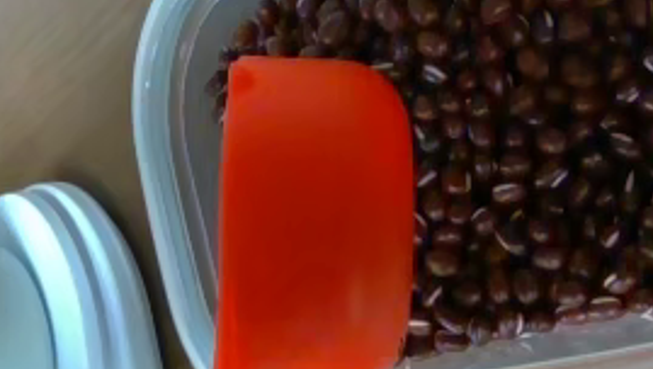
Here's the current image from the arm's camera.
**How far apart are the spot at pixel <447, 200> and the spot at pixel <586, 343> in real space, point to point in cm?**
3.8

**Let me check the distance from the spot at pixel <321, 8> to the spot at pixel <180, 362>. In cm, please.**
19.6

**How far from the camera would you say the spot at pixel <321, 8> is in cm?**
18.8

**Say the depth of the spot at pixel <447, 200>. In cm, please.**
16.8

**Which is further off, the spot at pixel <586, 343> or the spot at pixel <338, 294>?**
spot at pixel <586, 343>

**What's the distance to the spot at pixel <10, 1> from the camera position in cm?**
44.9

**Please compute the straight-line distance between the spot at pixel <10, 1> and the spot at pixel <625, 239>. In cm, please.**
40.0

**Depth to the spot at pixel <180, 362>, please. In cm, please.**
33.2

